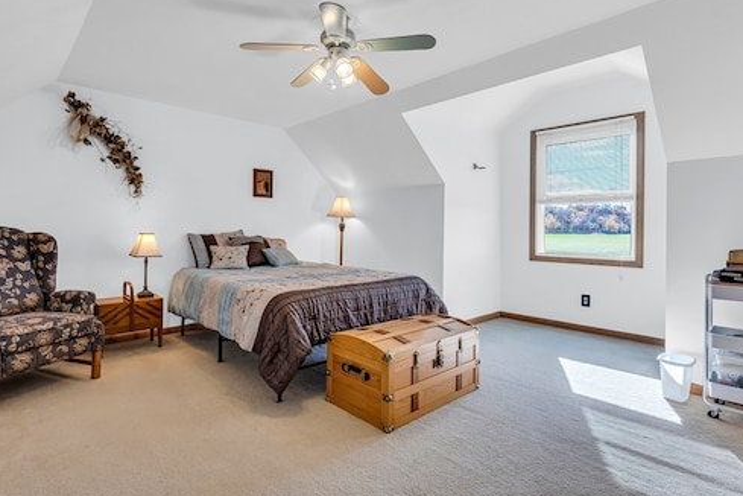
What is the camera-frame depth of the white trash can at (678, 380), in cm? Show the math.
Edges: (676, 352), (676, 402)
Actual size across the line of sight: about 33.5 cm
Apparent size = 402 - 352 = 50 px
Focal length: about 410 px
Distance = focal length * actual size / apparent size = 410 * 33.5 / 50 = 274.7 cm
